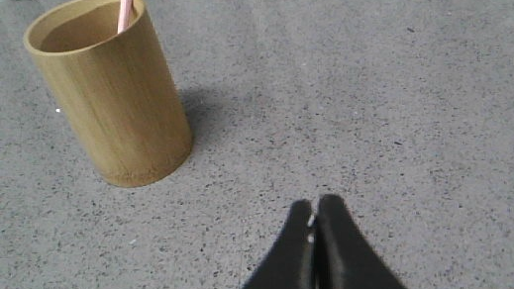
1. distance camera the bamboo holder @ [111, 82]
approx. 32.0 cm
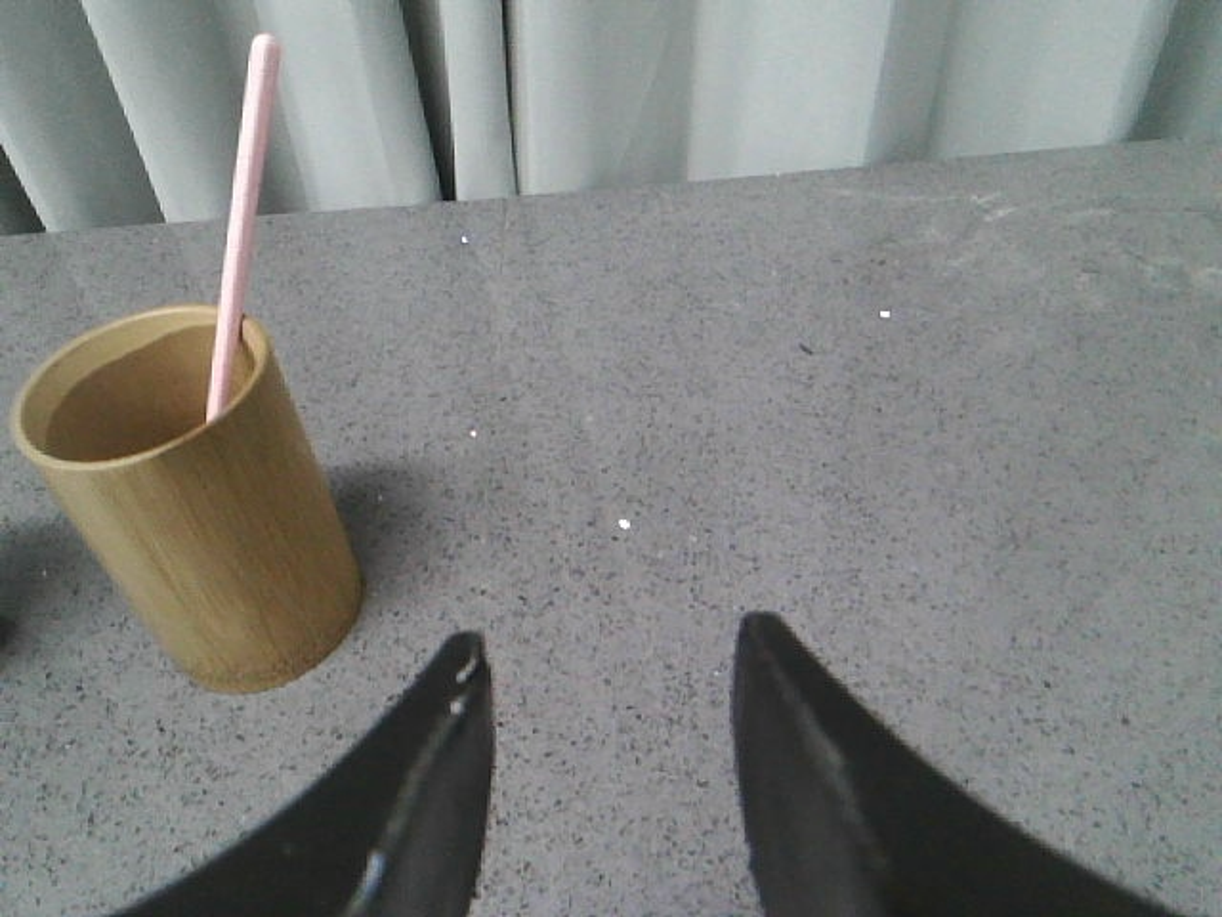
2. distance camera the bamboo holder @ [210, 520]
approx. 30.0 cm
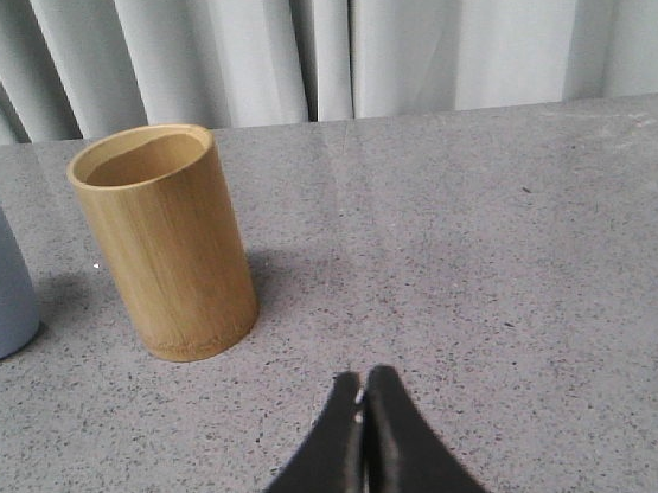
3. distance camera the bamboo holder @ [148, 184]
approx. 30.1 cm
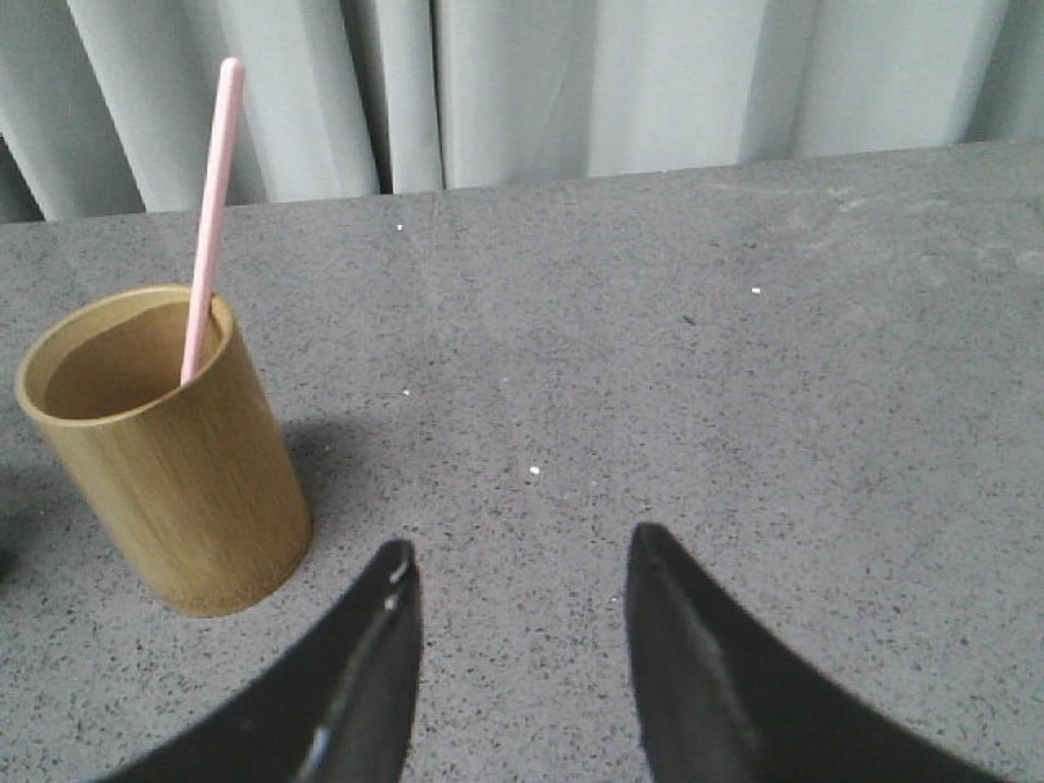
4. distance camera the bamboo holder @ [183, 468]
approx. 30.2 cm
